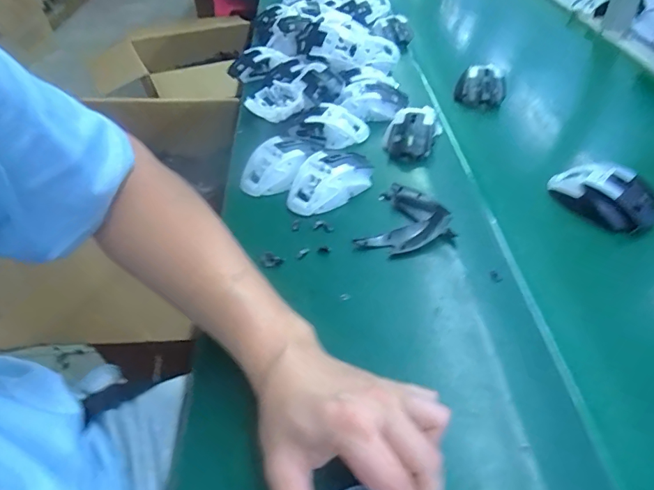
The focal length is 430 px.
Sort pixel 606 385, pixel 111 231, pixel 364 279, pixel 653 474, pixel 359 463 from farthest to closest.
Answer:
pixel 606 385
pixel 364 279
pixel 111 231
pixel 653 474
pixel 359 463

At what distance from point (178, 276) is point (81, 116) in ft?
0.441

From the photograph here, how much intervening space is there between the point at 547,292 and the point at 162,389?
34.16 inches

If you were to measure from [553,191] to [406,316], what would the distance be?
250 mm

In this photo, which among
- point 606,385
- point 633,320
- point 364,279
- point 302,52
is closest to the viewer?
point 364,279

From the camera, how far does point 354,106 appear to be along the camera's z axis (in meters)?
0.623

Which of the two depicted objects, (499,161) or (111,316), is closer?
(111,316)

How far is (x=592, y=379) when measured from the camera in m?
0.978

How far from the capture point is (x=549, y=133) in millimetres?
1135

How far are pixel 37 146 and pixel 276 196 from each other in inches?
10.50

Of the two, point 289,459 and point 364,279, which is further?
point 364,279

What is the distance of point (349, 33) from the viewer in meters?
0.725

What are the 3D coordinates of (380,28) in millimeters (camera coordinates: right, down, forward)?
(109, -422, 854)

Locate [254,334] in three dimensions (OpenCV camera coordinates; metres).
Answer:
(-0.052, 0.066, 0.317)

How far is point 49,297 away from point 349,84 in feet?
1.680

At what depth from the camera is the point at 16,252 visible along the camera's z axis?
319 mm

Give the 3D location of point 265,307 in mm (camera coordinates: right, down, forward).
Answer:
(-45, 48, 328)

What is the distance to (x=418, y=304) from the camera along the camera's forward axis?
39.5 cm

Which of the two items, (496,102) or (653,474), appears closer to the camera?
(653,474)

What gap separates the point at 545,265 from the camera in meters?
0.937

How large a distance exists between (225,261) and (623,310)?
90.2 cm

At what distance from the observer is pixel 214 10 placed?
216.8cm

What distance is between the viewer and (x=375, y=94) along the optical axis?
2.044 feet
